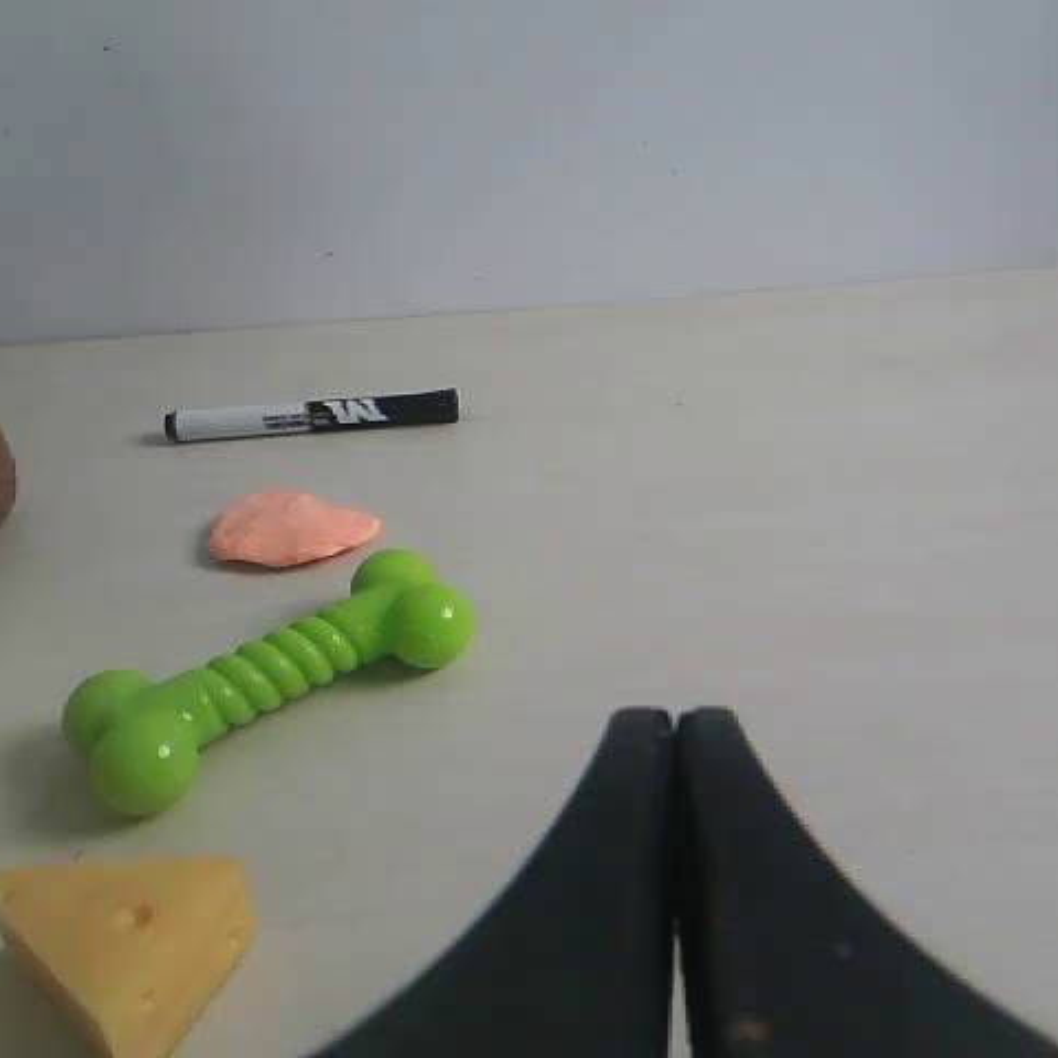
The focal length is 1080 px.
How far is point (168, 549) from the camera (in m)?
0.48
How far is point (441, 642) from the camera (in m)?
0.39
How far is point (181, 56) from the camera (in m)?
0.59
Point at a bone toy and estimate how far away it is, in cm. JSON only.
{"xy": [142, 728], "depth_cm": 34.6}
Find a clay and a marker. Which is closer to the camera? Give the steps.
Clay: pixel (278, 527), depth ≈ 47.1 cm
Marker: pixel (400, 408), depth ≈ 56.2 cm
Comparison: 47.1 < 56.2
Answer: clay
